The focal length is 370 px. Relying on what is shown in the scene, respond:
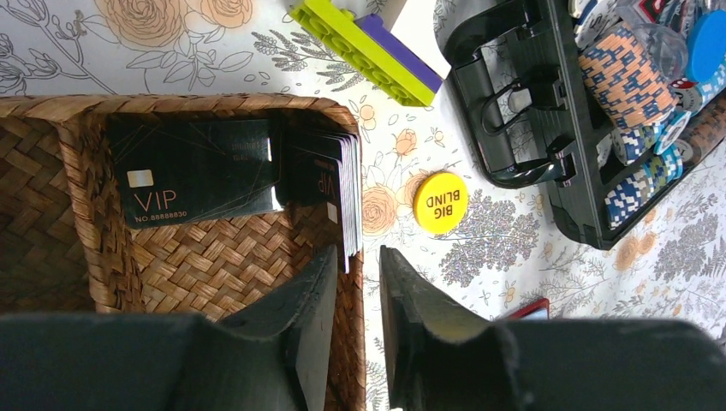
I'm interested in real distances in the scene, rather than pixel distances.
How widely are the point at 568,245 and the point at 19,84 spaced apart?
1.478 ft

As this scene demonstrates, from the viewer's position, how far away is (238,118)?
200 millimetres

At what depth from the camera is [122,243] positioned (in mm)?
177

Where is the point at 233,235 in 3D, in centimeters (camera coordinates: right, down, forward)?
(-8.2, 1.7, 23.0)

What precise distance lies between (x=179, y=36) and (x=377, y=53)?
0.107 meters

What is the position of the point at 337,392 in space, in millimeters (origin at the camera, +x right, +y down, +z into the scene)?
(-18, 119, 238)

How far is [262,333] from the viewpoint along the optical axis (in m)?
0.064

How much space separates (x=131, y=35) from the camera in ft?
0.602

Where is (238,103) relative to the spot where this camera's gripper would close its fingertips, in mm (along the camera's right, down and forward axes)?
(-49, -62, 0)

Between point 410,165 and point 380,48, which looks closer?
point 380,48

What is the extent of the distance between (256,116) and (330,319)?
0.417 ft

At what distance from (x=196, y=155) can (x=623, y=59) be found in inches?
11.02

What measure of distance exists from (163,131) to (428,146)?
17.8cm

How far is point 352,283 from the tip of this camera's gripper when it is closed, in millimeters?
49

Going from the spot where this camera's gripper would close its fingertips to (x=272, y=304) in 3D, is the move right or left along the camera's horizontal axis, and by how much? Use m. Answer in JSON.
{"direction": "left", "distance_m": 0.019}

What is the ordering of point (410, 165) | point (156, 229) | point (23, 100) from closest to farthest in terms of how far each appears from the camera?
1. point (23, 100)
2. point (156, 229)
3. point (410, 165)

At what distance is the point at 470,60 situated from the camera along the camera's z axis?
0.250m

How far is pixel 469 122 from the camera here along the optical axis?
0.276 metres

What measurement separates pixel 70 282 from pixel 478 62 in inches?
11.02

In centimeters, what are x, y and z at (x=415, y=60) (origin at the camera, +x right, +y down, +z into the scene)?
(3.1, -9.0, 22.1)

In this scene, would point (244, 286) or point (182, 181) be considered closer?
point (182, 181)

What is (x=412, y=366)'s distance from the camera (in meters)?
0.066

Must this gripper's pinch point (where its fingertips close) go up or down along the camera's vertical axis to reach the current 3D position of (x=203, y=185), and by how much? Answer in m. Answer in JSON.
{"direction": "up", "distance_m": 0.032}

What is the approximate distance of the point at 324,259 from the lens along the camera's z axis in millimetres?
123

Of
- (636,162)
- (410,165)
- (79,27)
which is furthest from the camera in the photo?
(636,162)

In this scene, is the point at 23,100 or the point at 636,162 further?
the point at 636,162

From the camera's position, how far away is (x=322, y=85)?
232 mm
